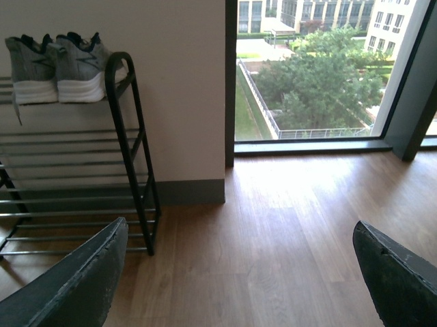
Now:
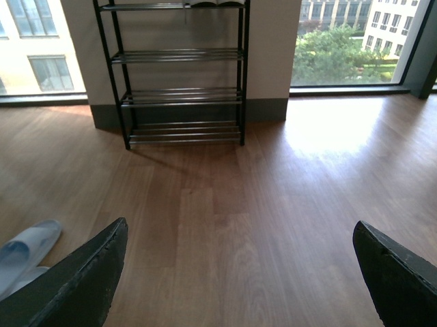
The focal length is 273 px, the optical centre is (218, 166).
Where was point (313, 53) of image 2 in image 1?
[314, 55]
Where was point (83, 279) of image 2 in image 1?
on the gripper
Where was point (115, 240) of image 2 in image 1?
on the gripper
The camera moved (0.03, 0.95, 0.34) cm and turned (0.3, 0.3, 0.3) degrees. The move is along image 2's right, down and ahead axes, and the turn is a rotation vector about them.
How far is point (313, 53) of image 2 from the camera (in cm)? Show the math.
Match in image 1: (314, 55)
Lens distortion: small
Without the rotation = (314, 55) rotated by (-0.3, -0.3, -0.3) degrees = (312, 56)
Disparity in y = 56 - 53 = 3 px, too small to triangulate
Depth by eye ≈ 161.5 cm
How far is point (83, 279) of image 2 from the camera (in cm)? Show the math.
Match in image 1: it moves with the camera, so can't triangulate
Depth by eye ≈ 7.0 cm
